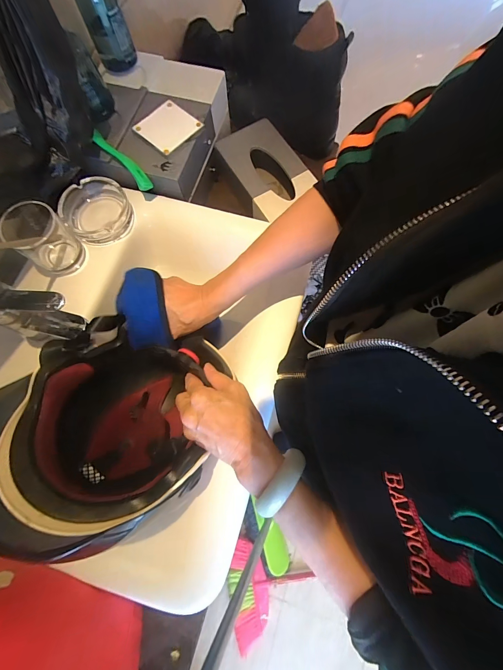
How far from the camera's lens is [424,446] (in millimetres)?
141

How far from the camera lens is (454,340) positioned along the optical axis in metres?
0.133

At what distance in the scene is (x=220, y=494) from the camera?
0.429 meters

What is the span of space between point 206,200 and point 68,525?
595 mm

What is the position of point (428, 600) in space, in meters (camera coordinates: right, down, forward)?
(0.082, 0.124, 0.138)

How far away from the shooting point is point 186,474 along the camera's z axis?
0.981 feet

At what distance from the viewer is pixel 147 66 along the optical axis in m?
0.533

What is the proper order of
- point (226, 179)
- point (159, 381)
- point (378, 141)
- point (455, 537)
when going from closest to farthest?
1. point (455, 537)
2. point (378, 141)
3. point (159, 381)
4. point (226, 179)

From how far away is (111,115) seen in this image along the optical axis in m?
0.505

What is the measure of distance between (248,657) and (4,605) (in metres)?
1.009

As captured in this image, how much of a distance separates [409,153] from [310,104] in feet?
1.432

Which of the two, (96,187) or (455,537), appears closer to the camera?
(455,537)

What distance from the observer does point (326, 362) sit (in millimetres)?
188

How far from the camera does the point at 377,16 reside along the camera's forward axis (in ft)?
3.734

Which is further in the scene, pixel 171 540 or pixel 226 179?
pixel 226 179

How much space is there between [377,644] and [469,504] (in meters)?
0.178

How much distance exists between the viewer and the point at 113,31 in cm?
48.9

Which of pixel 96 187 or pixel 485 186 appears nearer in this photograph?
pixel 485 186

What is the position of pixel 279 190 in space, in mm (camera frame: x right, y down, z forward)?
(58, -299, 611)

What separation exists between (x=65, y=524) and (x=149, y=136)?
0.541m

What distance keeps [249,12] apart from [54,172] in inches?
24.39

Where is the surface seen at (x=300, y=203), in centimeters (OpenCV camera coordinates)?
(5.4, -14.5, 32.6)

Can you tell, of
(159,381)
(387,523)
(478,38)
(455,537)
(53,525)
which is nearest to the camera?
(455,537)
